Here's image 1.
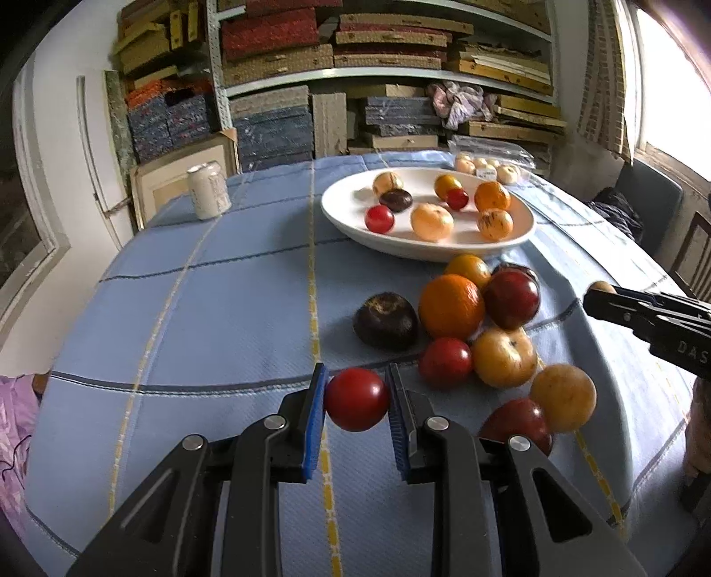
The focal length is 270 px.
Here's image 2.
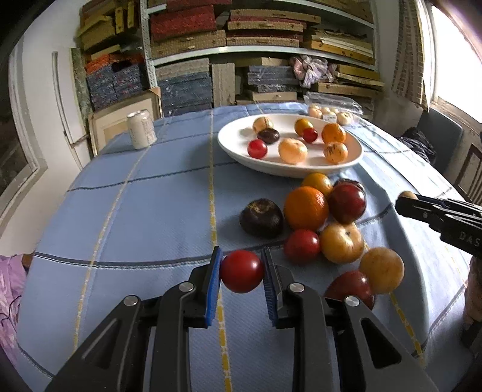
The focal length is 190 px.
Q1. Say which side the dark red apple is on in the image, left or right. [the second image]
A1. right

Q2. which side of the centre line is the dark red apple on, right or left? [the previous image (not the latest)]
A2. right

